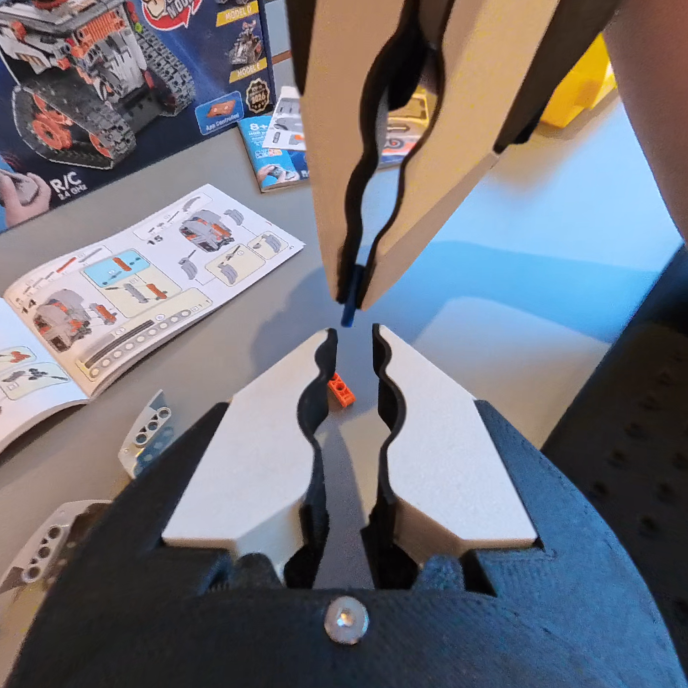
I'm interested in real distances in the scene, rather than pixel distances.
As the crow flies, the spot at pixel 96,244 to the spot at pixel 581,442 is 36.6cm.
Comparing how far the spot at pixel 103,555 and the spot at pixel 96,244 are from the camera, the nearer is the spot at pixel 103,555.
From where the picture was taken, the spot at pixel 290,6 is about 11.0cm away.
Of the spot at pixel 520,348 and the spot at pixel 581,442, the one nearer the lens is the spot at pixel 581,442.
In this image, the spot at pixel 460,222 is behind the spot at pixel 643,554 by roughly 16.2cm.
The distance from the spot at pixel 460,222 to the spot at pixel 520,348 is 13.0cm.
